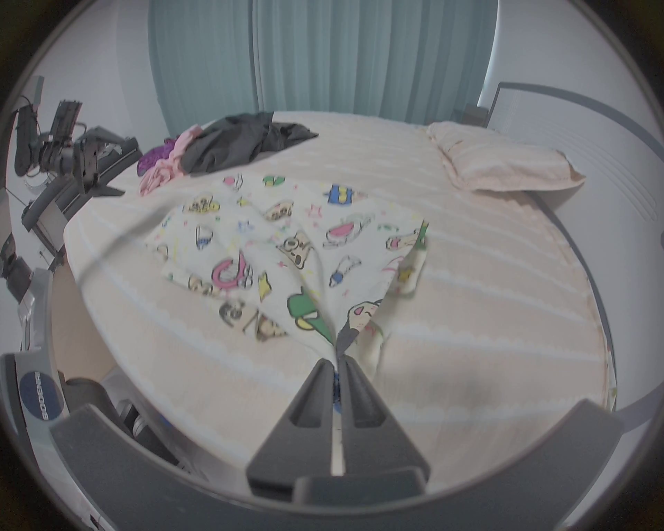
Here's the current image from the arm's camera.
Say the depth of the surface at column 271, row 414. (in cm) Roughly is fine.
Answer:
11 centimetres
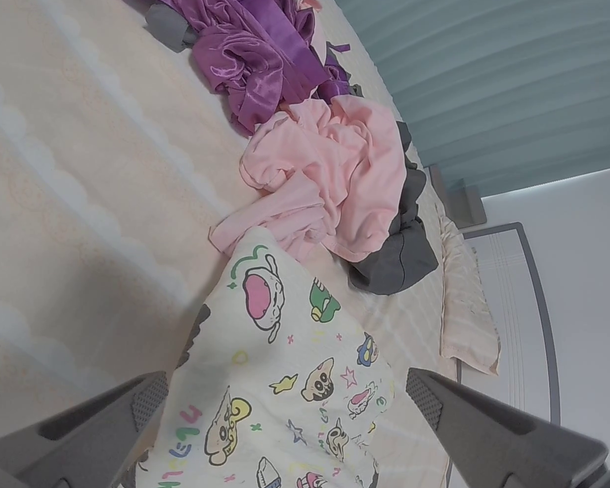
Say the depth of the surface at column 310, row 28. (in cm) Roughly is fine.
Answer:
27 centimetres
